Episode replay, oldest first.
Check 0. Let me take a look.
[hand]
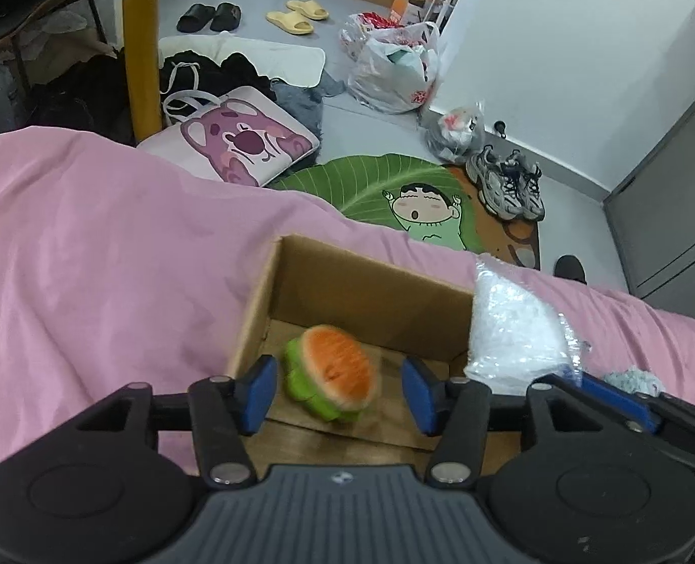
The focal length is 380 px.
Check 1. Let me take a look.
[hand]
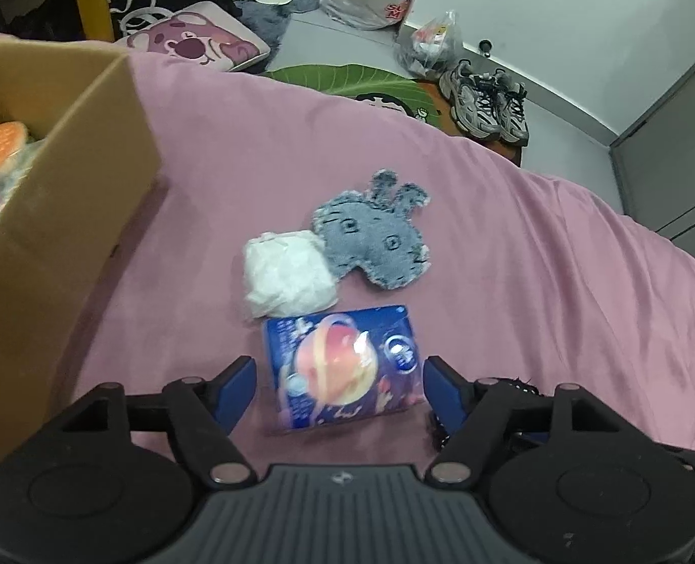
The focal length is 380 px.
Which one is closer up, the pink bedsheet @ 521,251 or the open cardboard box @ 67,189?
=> Looking at the pink bedsheet @ 521,251 and the open cardboard box @ 67,189, the camera sits closer to the open cardboard box.
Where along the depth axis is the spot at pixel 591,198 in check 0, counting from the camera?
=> The spot at pixel 591,198 in check 0 is at a depth of 1331 mm.
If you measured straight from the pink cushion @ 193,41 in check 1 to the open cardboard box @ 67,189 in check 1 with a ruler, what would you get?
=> The real-world distance between the pink cushion @ 193,41 in check 1 and the open cardboard box @ 67,189 in check 1 is approximately 825 mm.
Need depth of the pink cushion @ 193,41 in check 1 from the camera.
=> The pink cushion @ 193,41 in check 1 lies at roughly 692 mm from the camera.
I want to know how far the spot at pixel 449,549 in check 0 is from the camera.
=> The scene depth at the spot at pixel 449,549 in check 0 is 43 mm.
